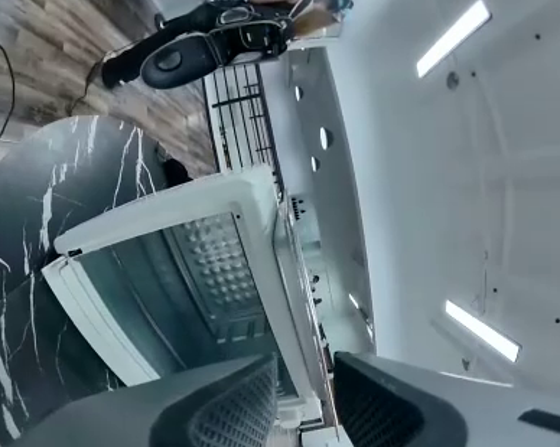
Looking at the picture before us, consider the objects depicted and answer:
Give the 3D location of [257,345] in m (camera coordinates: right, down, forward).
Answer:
(-0.052, 0.257, 0.419)

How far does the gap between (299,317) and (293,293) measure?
0.033 m

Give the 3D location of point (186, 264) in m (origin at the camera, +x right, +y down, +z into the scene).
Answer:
(-0.209, 0.088, 0.466)

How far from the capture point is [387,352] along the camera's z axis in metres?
3.744

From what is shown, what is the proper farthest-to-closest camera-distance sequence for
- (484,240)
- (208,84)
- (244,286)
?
1. (208,84)
2. (484,240)
3. (244,286)

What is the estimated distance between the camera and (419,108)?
115.05 inches

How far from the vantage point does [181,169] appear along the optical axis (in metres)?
0.575

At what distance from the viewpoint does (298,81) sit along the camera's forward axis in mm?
3803

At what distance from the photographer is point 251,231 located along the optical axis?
191 mm

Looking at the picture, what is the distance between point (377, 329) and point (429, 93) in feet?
14.028

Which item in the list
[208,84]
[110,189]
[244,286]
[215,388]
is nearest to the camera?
[215,388]

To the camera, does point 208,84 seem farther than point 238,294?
Yes

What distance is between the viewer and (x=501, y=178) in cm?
193.0

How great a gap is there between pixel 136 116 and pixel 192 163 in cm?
101.3

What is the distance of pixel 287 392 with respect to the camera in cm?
29.3

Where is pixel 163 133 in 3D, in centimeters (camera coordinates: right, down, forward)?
(-113.4, -89.3, 198.7)

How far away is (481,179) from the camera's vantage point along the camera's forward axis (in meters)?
2.191

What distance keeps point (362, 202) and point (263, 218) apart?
138.60 inches

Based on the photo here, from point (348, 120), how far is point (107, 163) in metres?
3.600

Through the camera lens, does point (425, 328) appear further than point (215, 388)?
Yes

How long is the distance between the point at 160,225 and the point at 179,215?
0.94 inches

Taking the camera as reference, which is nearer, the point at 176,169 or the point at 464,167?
the point at 176,169

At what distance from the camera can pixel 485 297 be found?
2.108 meters
